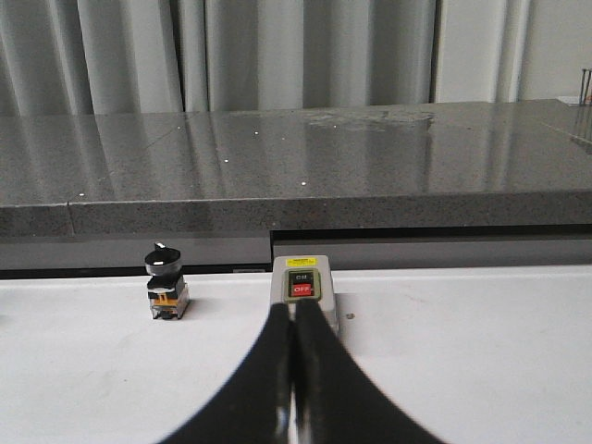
Question: How long does the black-capped switch measure from end to end? A rough figure will do. Tell me briefly.
Answer: Looks like 75 mm.

Question: What width must the gripper clear to close on the black-capped switch? A rough figure will do. Tell me briefly.
Answer: roughly 34 mm

Question: Please tell me the depth of the black-capped switch as seen from the camera. A rough figure will do. Tell me briefly.
Answer: Roughly 445 mm.

